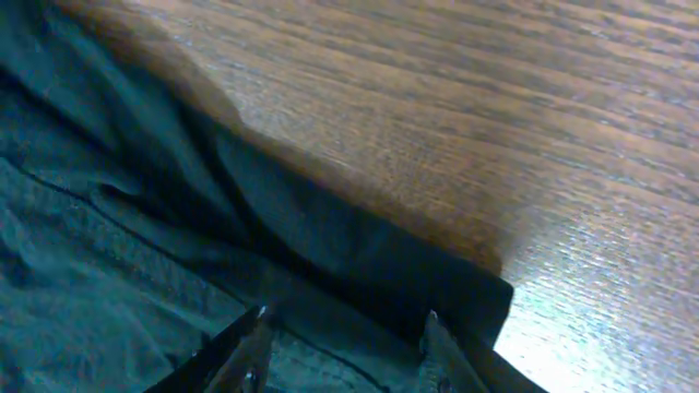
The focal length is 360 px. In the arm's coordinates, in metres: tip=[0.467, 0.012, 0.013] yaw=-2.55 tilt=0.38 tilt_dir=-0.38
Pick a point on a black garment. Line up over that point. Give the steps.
Black garment: at (166, 230)
Where the gripper would land: (351, 313)
Offset right in the image ≈ -0.061 m
Offset up in the image ≈ 0.020 m
Image right, in the arm's axes = (cos(yaw), sin(yaw)) = (cos(-2.55), sin(-2.55)) = (-0.830, -0.558)
Image up, in the arm's axes = (-sin(yaw), cos(yaw)) = (0.558, -0.830)
Move = offset right · image right + offset up · image up = -0.061 · (-0.830, -0.558) + 0.020 · (0.558, -0.830) = (0.062, 0.017) m
Goal = tip + move = (0.467, 0.012) + (0.062, 0.017) = (0.529, 0.029) m
Distance to move = √(0.062² + 0.017²) = 0.064 m
Lined up already (within 0.02 m)? 0.064 ≥ 0.02, so no
